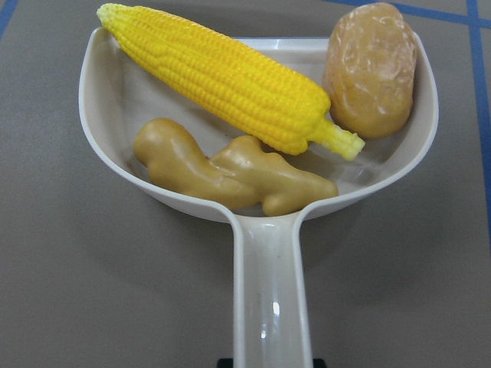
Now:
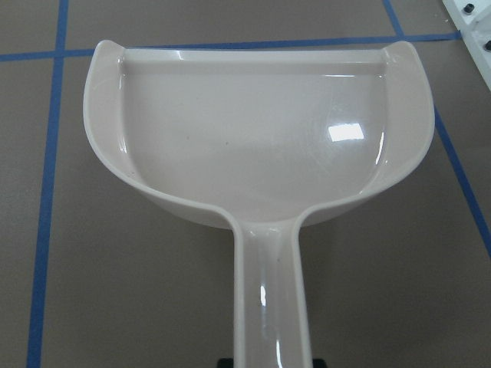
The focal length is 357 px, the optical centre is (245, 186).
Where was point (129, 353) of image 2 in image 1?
out of view
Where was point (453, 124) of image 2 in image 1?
out of view
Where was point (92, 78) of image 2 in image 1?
out of view
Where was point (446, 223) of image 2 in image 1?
[454, 287]
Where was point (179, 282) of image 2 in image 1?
[62, 263]
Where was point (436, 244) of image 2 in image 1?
[428, 313]
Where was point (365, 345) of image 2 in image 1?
out of view
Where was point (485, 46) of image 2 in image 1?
out of view
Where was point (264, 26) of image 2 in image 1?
out of view
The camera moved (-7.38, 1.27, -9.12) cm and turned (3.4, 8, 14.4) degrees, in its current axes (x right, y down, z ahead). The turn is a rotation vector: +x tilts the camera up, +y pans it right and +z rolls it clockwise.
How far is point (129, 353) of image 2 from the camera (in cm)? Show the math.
Match in image 1: out of view, so can't triangulate
Depth ≈ 27.0 cm
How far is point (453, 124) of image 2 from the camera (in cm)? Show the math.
Match in image 1: out of view, so can't triangulate
Depth ≈ 38.3 cm
